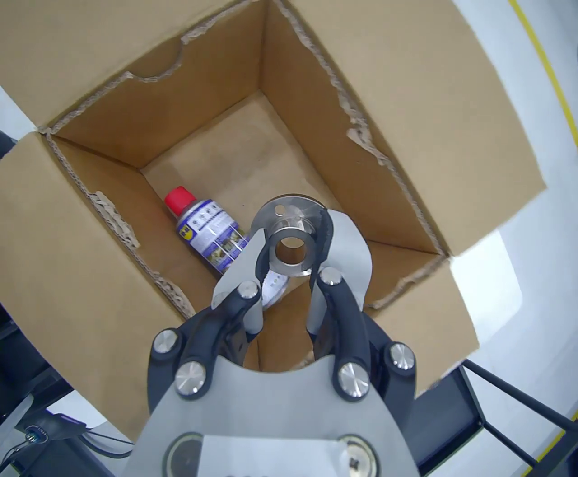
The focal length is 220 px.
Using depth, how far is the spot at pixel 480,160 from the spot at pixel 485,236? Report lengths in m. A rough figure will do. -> around 0.07 m
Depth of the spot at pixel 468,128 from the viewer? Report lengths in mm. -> around 179 mm
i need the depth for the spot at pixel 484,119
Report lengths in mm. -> around 177 mm
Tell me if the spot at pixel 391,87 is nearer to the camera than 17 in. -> yes
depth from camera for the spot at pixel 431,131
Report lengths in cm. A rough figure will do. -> around 18 cm
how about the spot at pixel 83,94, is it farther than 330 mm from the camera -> no
